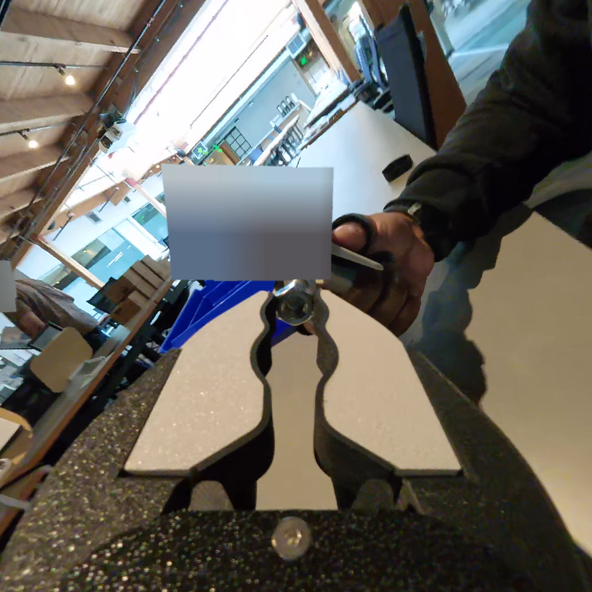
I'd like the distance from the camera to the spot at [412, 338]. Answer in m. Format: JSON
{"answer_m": 0.306}
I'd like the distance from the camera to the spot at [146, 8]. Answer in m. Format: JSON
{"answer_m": 4.856}
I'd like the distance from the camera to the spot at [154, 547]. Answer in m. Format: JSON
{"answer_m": 0.045}
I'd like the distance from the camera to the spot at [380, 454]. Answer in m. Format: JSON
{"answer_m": 0.064}
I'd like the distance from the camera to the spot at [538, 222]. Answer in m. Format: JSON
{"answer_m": 0.310}
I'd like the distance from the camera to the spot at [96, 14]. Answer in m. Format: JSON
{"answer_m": 4.314}
